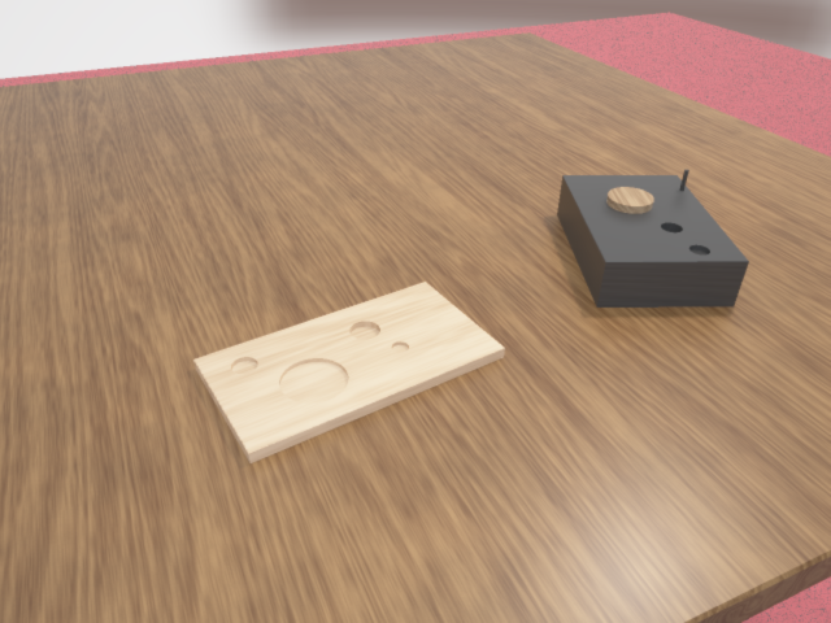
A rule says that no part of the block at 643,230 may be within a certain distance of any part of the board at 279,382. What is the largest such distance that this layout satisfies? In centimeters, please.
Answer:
10.2 cm
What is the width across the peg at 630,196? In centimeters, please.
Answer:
3.9 cm
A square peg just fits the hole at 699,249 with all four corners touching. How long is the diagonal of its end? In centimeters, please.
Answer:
1.6 cm
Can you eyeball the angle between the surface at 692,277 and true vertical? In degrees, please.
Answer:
0°
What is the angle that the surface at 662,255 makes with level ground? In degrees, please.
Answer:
1°
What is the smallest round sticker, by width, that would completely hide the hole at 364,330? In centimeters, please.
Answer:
2.2 cm
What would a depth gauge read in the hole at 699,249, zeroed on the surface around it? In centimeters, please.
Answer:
0.5 cm
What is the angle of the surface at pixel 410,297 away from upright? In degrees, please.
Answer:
90°
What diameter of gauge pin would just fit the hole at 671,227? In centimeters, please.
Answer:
1.8 cm
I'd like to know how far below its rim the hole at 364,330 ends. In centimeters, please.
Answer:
0.5 cm
